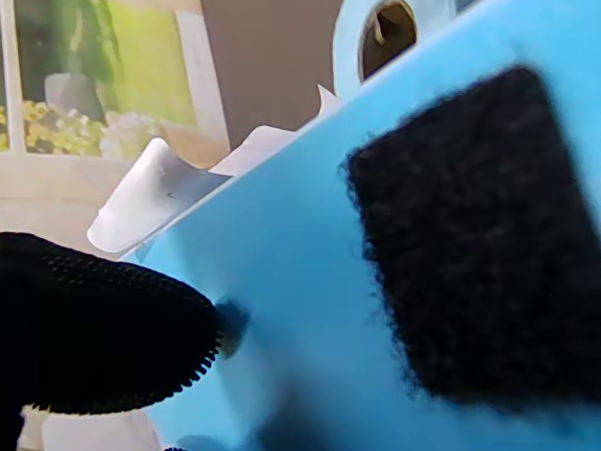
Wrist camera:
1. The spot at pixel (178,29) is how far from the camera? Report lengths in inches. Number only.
24.9
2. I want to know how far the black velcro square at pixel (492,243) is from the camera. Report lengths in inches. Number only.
2.2
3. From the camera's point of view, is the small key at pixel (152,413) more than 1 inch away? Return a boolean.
not in frame
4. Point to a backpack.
backpack not visible
